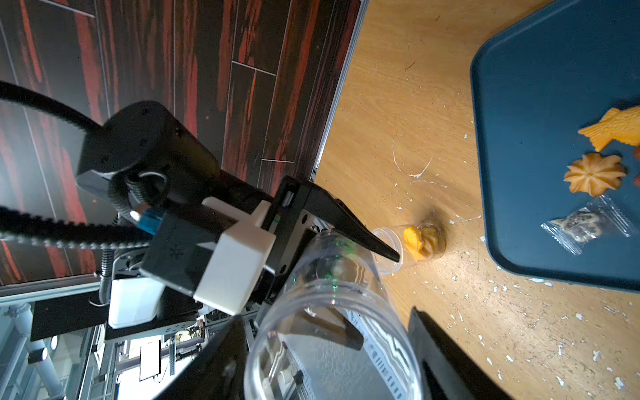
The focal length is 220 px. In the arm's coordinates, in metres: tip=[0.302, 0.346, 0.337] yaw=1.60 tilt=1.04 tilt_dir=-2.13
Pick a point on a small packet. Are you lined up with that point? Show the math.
Small packet: at (574, 231)
Spot straight below the gripper: (535, 248)
Offset right in the picture ~ 0.035 m
Offset up in the picture ~ 0.024 m
Picture right, in the arm's axes = (cos(yaw), sin(yaw)) = (cos(1.60), sin(1.60)) = (-0.029, 1.000)
Picture up, in the arm's axes = (-sin(yaw), cos(yaw)) = (-1.000, -0.029)
Move = offset right * picture right + offset up * picture up = 0.035 * (-0.029, 1.000) + 0.024 * (-1.000, -0.029) = (-0.025, 0.034) m
New position = tip + move = (0.302, 0.346) + (-0.025, 0.034) = (0.277, 0.380) m
Distance to move = sqrt((-0.025)**2 + 0.034**2) = 0.042 m
Lined up (within 0.02 m)? 0.042 >= 0.02, so no
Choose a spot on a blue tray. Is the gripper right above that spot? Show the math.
Blue tray: at (556, 70)
Spot straight below the gripper: (535, 248)
Offset right in the picture ~ 0.024 m
Offset up in the picture ~ 0.201 m
Picture right, in the arm's axes = (cos(yaw), sin(yaw)) = (cos(1.60), sin(1.60)) = (-0.029, 1.000)
Picture up, in the arm's axes = (-sin(yaw), cos(yaw)) = (-1.000, -0.029)
Move = offset right * picture right + offset up * picture up = 0.024 * (-0.029, 1.000) + 0.201 * (-1.000, -0.029) = (-0.202, 0.018) m
New position = tip + move = (0.302, 0.346) + (-0.202, 0.018) = (0.100, 0.364) m
Distance to move = sqrt((-0.202)**2 + 0.018**2) = 0.203 m
Lined up (within 0.02 m)? 0.203 >= 0.02, so no
